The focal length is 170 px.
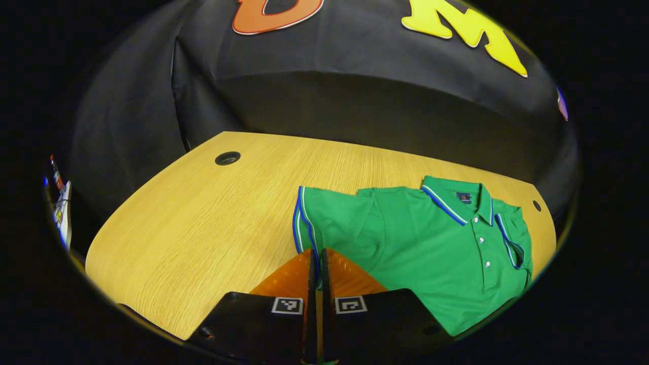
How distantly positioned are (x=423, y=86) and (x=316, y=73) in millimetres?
200

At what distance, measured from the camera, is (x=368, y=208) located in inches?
7.82

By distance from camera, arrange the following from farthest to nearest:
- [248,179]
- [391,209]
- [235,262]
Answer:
[248,179], [391,209], [235,262]

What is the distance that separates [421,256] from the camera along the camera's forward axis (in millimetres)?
142

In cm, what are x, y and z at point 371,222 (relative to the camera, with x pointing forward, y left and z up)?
(18.3, -5.8, -5.0)

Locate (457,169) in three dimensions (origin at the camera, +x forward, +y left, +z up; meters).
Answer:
(0.314, -0.349, 0.047)

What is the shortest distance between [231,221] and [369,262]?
0.602ft

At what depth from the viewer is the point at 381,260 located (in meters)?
0.145

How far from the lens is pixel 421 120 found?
254 mm

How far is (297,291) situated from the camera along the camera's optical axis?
0.071 meters

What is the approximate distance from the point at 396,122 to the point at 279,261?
32.5cm

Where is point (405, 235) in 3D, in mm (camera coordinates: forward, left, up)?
(167, -98, -67)

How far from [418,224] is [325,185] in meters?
0.154

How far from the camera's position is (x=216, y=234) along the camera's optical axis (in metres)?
0.174

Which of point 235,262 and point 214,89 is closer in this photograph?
point 235,262

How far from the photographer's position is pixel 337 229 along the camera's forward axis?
17.2 centimetres

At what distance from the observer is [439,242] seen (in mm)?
153

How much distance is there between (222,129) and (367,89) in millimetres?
393

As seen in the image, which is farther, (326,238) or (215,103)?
(215,103)

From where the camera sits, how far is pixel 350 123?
0.298m

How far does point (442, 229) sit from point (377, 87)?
282 mm

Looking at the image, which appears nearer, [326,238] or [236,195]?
[326,238]

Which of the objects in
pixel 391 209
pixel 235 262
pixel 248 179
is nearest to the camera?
pixel 235 262
